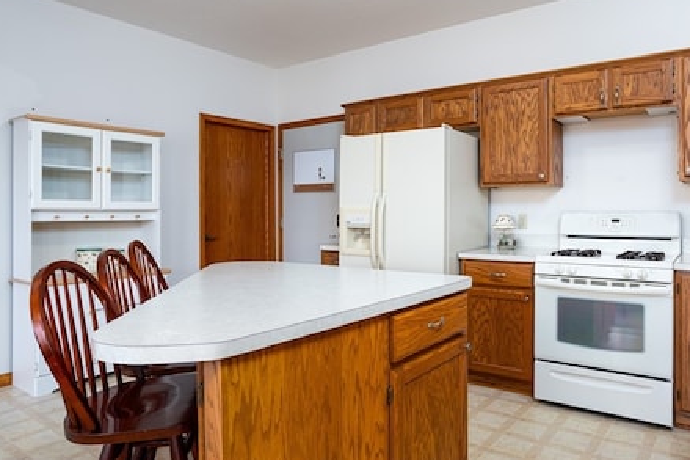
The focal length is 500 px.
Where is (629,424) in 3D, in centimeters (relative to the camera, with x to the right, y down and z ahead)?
(158, 108, 267)

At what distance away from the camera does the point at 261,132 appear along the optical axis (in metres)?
5.32

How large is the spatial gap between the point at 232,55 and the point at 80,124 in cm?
182

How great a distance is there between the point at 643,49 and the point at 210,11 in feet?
10.1

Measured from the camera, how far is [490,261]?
10.5ft

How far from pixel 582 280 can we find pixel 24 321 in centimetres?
355

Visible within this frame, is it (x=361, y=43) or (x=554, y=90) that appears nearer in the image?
(x=554, y=90)

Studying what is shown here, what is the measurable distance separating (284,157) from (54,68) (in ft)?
7.35

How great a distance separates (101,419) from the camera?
1410 millimetres

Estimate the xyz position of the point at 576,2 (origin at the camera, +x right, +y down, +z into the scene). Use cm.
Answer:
(163, -160, 334)

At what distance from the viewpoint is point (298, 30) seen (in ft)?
13.7

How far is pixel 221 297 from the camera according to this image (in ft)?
5.62

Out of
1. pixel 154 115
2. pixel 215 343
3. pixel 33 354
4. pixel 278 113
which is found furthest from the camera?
pixel 278 113

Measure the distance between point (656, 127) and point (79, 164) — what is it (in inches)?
153

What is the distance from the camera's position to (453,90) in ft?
11.8

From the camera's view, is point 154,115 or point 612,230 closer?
point 612,230

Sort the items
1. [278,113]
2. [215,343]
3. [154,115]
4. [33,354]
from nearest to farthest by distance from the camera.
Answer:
[215,343] < [33,354] < [154,115] < [278,113]

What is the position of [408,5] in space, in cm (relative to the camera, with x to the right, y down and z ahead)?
(47, -165, 359)

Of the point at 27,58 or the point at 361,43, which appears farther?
the point at 361,43

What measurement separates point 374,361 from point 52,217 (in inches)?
111

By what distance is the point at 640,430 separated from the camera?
8.49 ft

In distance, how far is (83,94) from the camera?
12.9 feet

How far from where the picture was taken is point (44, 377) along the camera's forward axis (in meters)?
3.43
